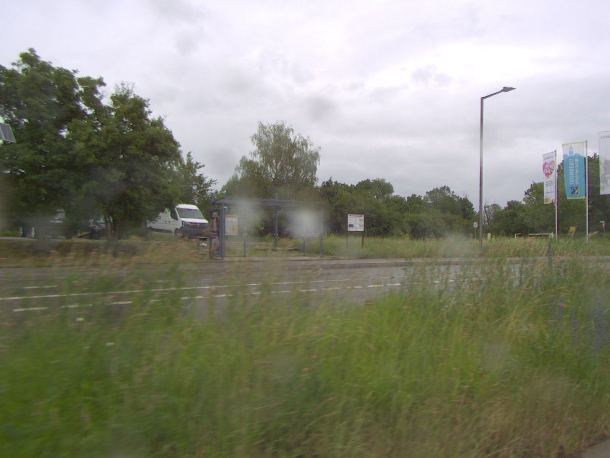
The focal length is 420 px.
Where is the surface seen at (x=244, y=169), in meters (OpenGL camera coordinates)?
(-5.77, 5.48, -40.68)

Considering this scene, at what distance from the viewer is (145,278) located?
3.51 m

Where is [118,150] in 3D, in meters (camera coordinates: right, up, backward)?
(-7.34, 2.98, -16.73)

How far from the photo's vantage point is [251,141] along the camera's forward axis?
142 feet

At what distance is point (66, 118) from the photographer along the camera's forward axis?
16331mm

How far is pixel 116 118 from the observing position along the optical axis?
14513mm

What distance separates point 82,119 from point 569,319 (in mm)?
17315

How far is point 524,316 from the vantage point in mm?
4939

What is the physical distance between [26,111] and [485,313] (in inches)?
604

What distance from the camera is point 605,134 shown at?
91.2ft

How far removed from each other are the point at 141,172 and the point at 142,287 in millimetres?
12744

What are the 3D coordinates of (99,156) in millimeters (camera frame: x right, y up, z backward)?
(-6803, 2314, -14093)

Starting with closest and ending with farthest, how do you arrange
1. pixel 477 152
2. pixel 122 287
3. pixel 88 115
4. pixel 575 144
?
pixel 122 287 → pixel 88 115 → pixel 477 152 → pixel 575 144

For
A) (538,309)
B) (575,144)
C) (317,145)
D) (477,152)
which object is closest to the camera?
(538,309)

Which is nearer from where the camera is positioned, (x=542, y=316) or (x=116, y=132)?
(x=542, y=316)

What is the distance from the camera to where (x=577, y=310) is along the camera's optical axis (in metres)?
4.21

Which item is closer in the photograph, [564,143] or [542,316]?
[542,316]

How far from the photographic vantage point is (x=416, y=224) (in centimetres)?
6922

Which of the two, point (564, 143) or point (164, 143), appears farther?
point (564, 143)

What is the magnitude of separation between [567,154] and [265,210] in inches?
996

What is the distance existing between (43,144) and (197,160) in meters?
22.3

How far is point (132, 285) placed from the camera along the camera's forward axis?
3.30 metres

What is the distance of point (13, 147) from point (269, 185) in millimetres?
30462
